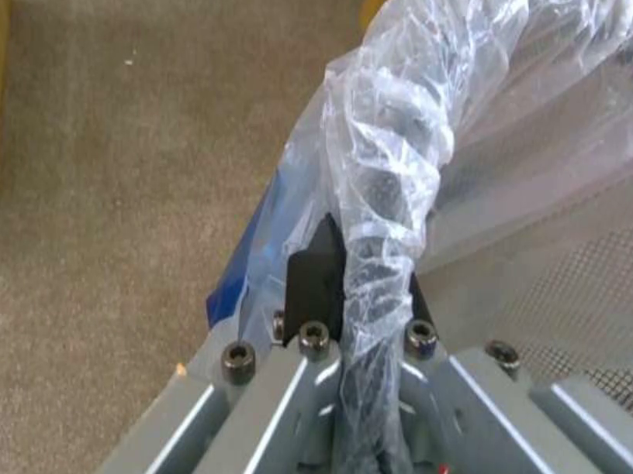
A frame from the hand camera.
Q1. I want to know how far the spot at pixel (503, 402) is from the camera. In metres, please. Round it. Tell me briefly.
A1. The camera is 0.08 meters from the spot at pixel (503, 402).

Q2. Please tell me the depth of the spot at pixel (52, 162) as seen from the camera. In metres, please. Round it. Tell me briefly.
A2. It's 0.52 meters away.

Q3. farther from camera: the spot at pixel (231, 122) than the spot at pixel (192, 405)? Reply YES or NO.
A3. YES

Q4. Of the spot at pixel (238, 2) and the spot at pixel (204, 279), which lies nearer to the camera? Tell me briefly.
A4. Going with the spot at pixel (204, 279).

